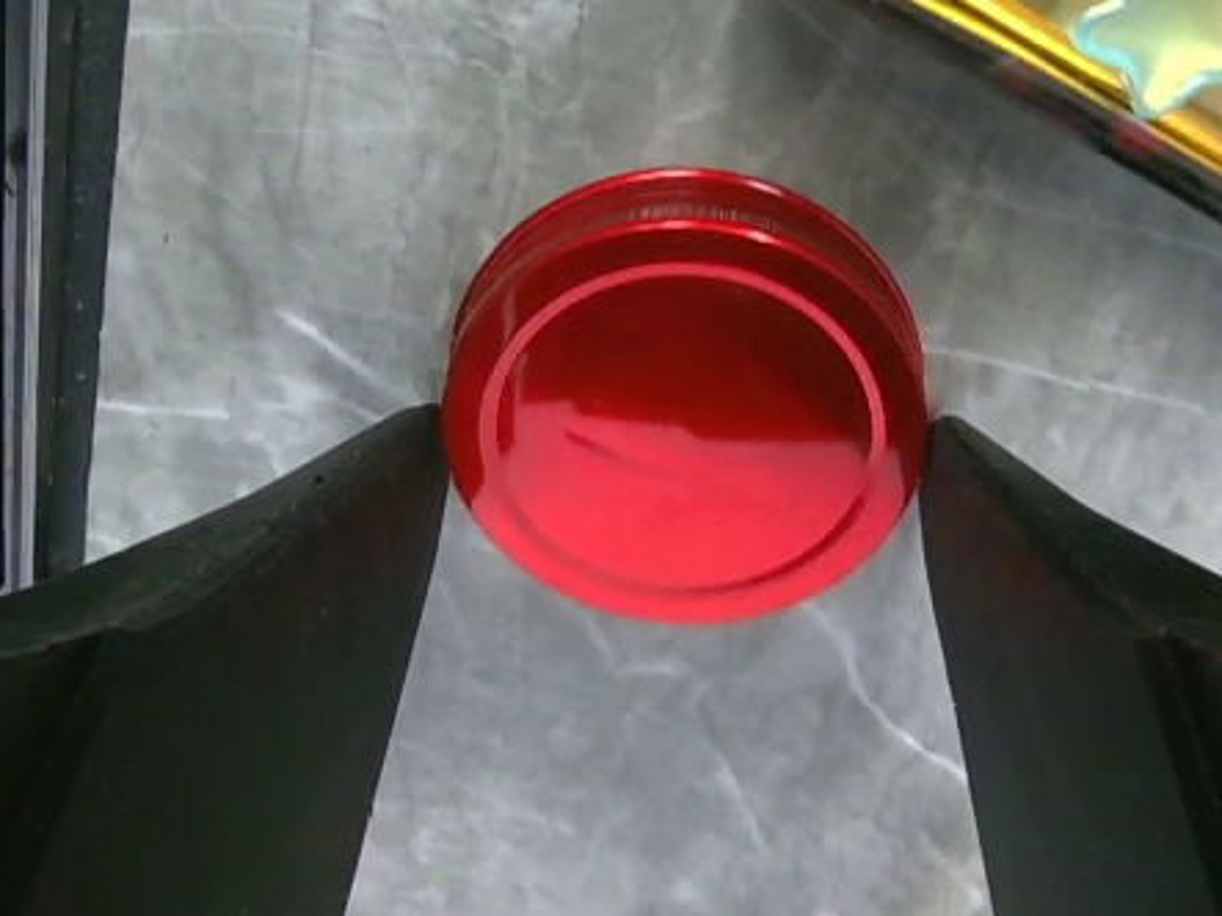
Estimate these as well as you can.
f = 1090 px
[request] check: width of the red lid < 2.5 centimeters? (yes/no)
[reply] no
